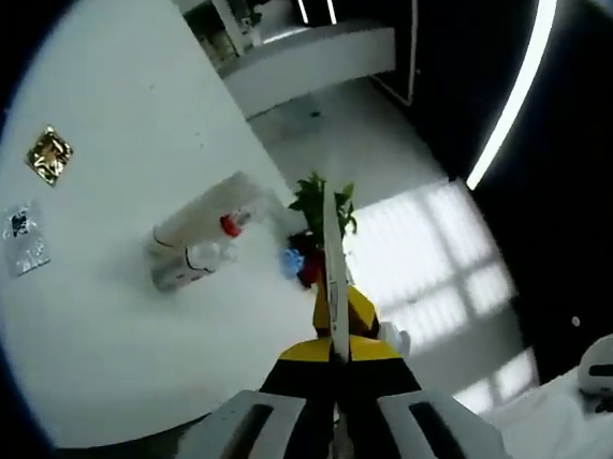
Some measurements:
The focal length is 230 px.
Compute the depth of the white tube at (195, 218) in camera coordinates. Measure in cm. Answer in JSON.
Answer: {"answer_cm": 24.9}
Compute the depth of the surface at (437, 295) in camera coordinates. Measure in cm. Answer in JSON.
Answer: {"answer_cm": 197.3}
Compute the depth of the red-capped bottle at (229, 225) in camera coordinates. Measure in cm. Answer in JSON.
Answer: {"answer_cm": 28.8}
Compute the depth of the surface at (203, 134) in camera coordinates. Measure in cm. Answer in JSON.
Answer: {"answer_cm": 56.3}
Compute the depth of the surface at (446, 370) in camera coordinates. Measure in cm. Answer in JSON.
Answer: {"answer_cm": 166.7}
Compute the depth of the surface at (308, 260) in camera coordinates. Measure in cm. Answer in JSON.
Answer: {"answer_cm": 102.8}
